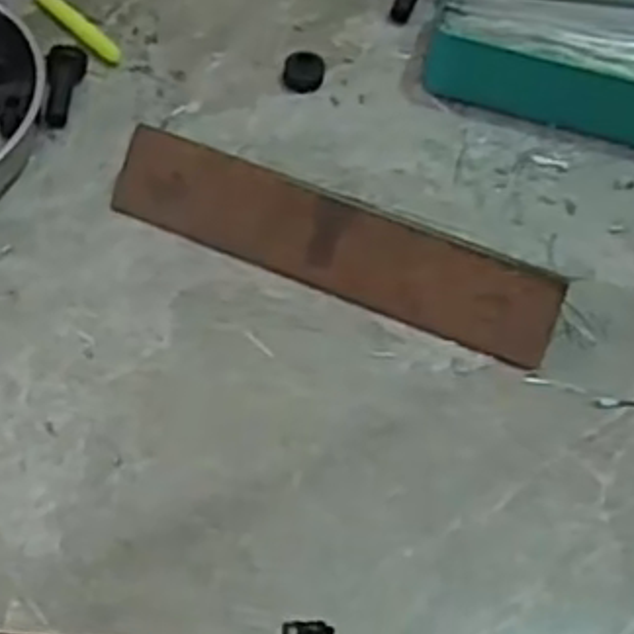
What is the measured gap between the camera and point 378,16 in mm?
544

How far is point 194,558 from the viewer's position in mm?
366

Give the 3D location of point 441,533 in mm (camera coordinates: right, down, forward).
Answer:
(42, 73, 380)

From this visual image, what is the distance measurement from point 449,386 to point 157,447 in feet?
0.363

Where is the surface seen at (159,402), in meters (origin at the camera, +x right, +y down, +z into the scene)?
(-0.058, 0.031, 0.402)

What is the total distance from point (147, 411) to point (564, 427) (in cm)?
15.2

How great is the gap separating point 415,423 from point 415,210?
10.6 centimetres

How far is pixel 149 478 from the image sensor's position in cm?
38.2

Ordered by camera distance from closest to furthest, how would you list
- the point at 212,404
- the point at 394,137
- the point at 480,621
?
the point at 480,621 → the point at 212,404 → the point at 394,137

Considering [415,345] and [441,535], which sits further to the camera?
[415,345]

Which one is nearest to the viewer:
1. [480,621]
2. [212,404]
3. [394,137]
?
[480,621]

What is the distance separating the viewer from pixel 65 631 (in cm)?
34.8

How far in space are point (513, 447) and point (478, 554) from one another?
46mm

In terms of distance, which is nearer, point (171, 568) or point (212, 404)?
point (171, 568)

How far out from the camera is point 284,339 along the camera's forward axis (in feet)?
1.387

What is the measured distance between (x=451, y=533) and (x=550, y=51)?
9.40 inches

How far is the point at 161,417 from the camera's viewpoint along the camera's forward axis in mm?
398

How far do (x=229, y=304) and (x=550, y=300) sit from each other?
12.2cm

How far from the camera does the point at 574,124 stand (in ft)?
1.667

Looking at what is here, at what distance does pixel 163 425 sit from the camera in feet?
1.298

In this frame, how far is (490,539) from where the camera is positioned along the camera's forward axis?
0.381 m

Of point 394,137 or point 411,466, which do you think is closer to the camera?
point 411,466

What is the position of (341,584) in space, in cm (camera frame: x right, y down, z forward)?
(0.8, 8.8, 36.7)
